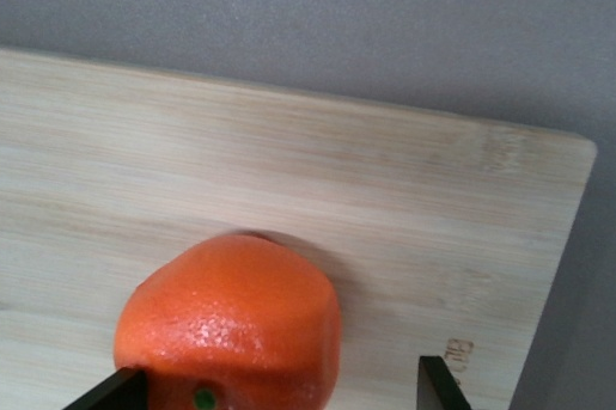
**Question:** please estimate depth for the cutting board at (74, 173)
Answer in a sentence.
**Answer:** It's roughly 6.9 in from the lens.

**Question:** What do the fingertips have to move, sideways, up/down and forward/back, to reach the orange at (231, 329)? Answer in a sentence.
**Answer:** Head 0.5 in left, 1.1 in up and 1.0 in back.

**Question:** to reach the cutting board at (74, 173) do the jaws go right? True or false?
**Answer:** false

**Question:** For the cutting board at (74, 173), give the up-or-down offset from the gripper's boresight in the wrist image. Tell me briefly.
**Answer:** 2.9 in up in the wrist view.

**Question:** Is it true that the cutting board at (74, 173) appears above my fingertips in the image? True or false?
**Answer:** True.

